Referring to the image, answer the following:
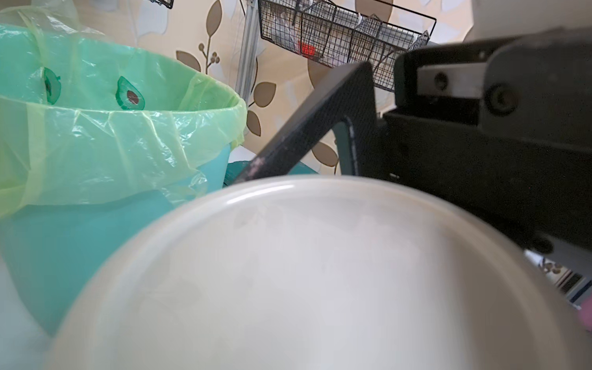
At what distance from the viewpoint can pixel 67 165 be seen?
0.615ft

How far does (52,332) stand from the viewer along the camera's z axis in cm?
29.4

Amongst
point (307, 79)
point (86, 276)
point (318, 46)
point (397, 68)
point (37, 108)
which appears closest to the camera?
point (397, 68)

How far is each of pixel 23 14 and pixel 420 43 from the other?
0.627 metres

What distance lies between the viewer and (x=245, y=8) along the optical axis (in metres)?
0.789

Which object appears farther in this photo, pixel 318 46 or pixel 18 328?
pixel 318 46

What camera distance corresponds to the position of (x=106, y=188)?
20.3 cm

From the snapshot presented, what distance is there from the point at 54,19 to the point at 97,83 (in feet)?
0.227

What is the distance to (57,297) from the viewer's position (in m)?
0.260

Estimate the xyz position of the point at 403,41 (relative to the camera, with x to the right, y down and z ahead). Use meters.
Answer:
(0.246, -0.305, 0.589)

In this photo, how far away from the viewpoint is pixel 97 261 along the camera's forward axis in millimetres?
249

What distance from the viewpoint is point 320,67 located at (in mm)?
758

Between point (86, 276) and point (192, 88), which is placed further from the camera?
point (192, 88)

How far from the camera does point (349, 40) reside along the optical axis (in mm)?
606

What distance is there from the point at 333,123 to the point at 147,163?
0.167 meters

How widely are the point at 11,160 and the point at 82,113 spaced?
0.165ft

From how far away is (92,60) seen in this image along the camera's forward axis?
345mm

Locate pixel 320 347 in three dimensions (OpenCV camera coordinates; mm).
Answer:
(5, 31, 52)

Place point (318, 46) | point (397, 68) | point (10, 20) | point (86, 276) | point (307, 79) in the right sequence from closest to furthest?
1. point (397, 68)
2. point (86, 276)
3. point (10, 20)
4. point (318, 46)
5. point (307, 79)

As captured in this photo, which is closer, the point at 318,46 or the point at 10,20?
the point at 10,20

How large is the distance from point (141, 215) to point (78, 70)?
207mm

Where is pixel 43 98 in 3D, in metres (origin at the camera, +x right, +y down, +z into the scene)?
(-0.277, -0.089, 0.323)
